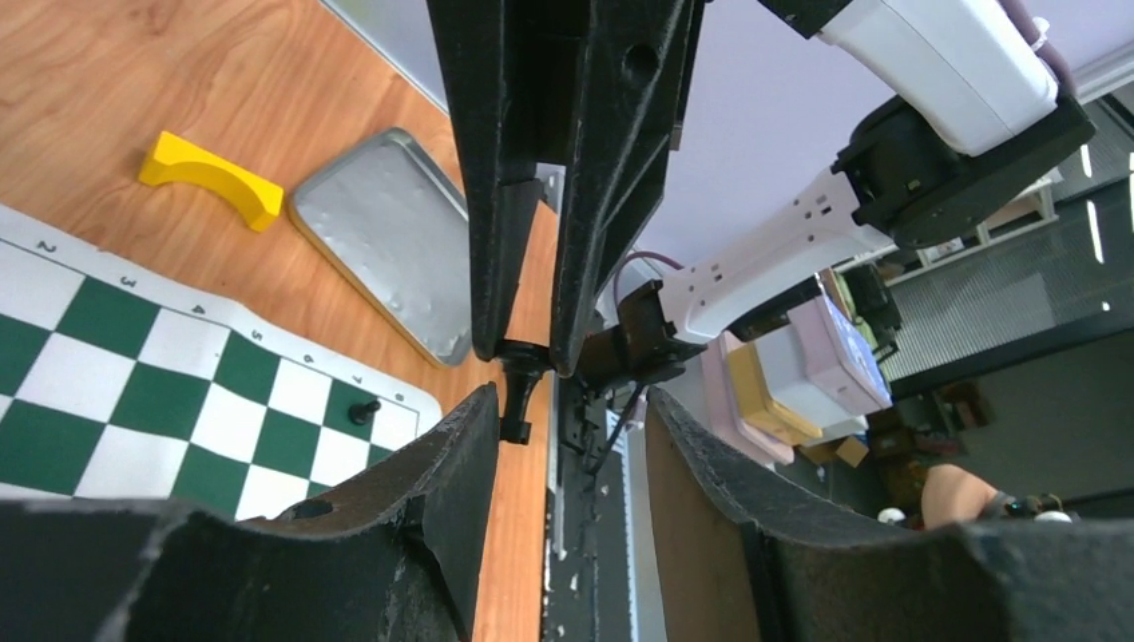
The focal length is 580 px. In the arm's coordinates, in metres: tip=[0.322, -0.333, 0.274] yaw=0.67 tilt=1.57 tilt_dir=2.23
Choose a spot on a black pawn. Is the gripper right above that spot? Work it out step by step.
Black pawn: pixel (360, 413)
Where the gripper would land: (191, 579)
Error right in the image ≈ 0.063 m
Error up in the image ≈ 0.123 m
Image right, in the arm's axes = (cos(yaw), sin(yaw)) = (cos(0.67), sin(0.67)) = (0.784, 0.621)
Image up, in the arm's axes = (-sin(yaw), cos(yaw)) = (-0.621, 0.784)
Move = error right × image right + error up × image up = 0.063 × (0.784, 0.621) + 0.123 × (-0.621, 0.784) = (-0.027, 0.136) m
New position = tip + move = (0.322, -0.333) + (-0.027, 0.136) = (0.295, -0.197) m
Distance to move = √((-0.027)² + 0.136²) = 0.139 m
Lined up (within 0.02 m)? 0.139 ≥ 0.02, so no
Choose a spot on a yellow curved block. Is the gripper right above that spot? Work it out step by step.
Yellow curved block: pixel (178, 161)
Where the gripper would land: (191, 579)
Error right in the image ≈ -0.103 m
Error up in the image ≈ 0.216 m
Image right, in the arm's axes = (cos(yaw), sin(yaw)) = (cos(0.67), sin(0.67)) = (0.784, 0.621)
Image up, in the arm's axes = (-sin(yaw), cos(yaw)) = (-0.621, 0.784)
Move = error right × image right + error up × image up = -0.103 × (0.784, 0.621) + 0.216 × (-0.621, 0.784) = (-0.215, 0.105) m
New position = tip + move = (0.322, -0.333) + (-0.215, 0.105) = (0.107, -0.228) m
Distance to move = √((-0.215)² + 0.105²) = 0.239 m
Lined up (within 0.02 m)? 0.239 ≥ 0.02, so no
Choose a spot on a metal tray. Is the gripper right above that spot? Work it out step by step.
Metal tray: pixel (380, 214)
Where the gripper would land: (191, 579)
Error right in the image ≈ 0.034 m
Error up in the image ≈ 0.306 m
Image right, in the arm's axes = (cos(yaw), sin(yaw)) = (cos(0.67), sin(0.67)) = (0.784, 0.621)
Image up, in the arm's axes = (-sin(yaw), cos(yaw)) = (-0.621, 0.784)
Move = error right × image right + error up × image up = 0.034 × (0.784, 0.621) + 0.306 × (-0.621, 0.784) = (-0.163, 0.261) m
New position = tip + move = (0.322, -0.333) + (-0.163, 0.261) = (0.159, -0.072) m
Distance to move = √((-0.163)² + 0.261²) = 0.308 m
Lined up (within 0.02 m)? 0.308 ≥ 0.02, so no
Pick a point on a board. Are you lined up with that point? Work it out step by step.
Board: pixel (171, 400)
Where the gripper would land: (191, 579)
Error right in the image ≈ -0.044 m
Error up in the image ≈ 0.085 m
Image right, in the arm's axes = (cos(yaw), sin(yaw)) = (cos(0.67), sin(0.67)) = (0.784, 0.621)
Image up, in the arm's axes = (-sin(yaw), cos(yaw)) = (-0.621, 0.784)
Move = error right × image right + error up × image up = -0.044 × (0.784, 0.621) + 0.085 × (-0.621, 0.784) = (-0.087, 0.039) m
New position = tip + move = (0.322, -0.333) + (-0.087, 0.039) = (0.235, -0.294) m
Distance to move = √((-0.087)² + 0.039²) = 0.095 m
Lined up (within 0.02 m)? 0.095 ≥ 0.02, so no
